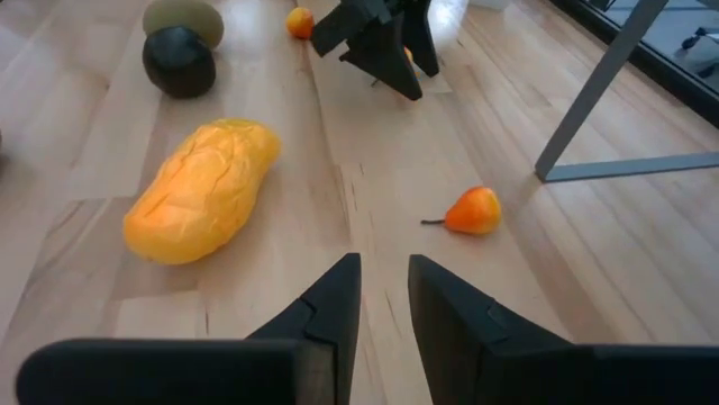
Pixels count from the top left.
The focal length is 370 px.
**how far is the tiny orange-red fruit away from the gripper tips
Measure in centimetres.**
13.8

